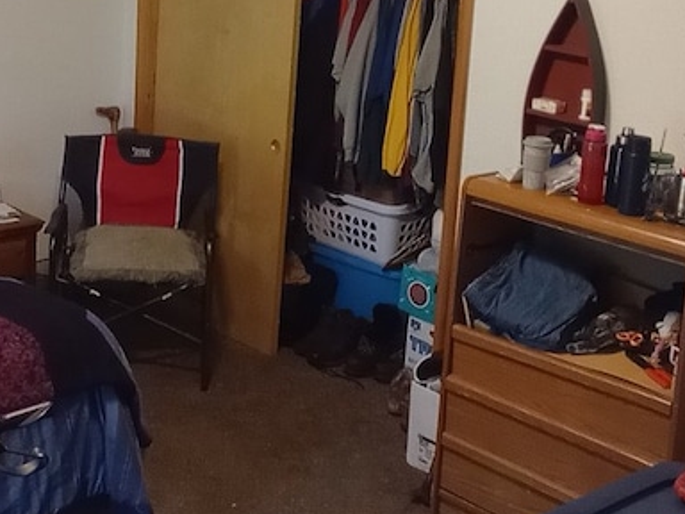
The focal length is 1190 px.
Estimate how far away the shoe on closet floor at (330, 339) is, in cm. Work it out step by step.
Edges: (353, 315), (311, 367)
Actual size ≈ 25.9 cm
Size in the image = √((353 − 311)² + (367 − 315)²) = 67 px
Distance from the camera = focal length × actual size ÷ size in the image = 1190 × 25.9 ÷ 67 = 460.0 cm
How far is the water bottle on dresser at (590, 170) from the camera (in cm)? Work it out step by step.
Edges: (596, 124), (589, 205)
Actual size ≈ 22.3 cm
Size in the image = √((596 − 589)² + (205 − 124)²) = 81 px
Distance from the camera = focal length × actual size ÷ size in the image = 1190 × 22.3 ÷ 81 = 327.6 cm
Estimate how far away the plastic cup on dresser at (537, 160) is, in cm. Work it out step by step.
Edges: (538, 135), (532, 190)
Actual size ≈ 15.8 cm
Size in the image = √((538 − 532)² + (190 − 135)²) = 55 px
Distance from the camera = focal length × actual size ÷ size in the image = 1190 × 15.8 ÷ 55 = 341.9 cm
